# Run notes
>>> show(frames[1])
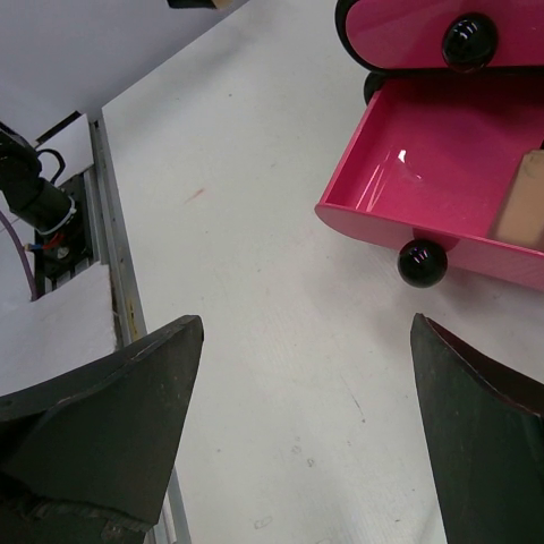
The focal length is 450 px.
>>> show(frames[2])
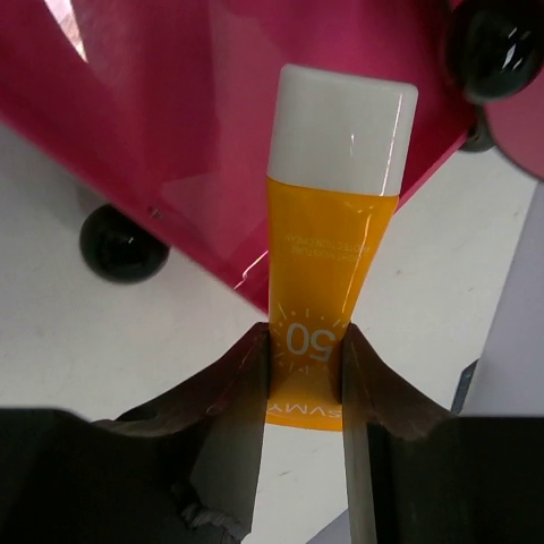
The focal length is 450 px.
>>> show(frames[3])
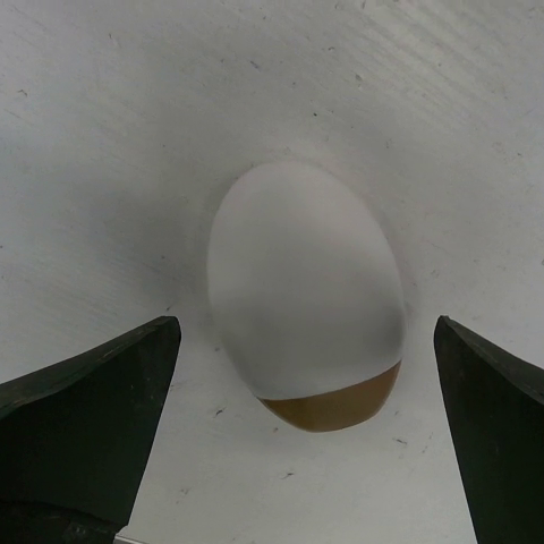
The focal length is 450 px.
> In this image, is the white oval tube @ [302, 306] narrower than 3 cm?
Nope
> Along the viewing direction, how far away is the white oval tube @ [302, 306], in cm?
Around 15.4 cm
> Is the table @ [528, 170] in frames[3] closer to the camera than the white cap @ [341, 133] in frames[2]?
Nope
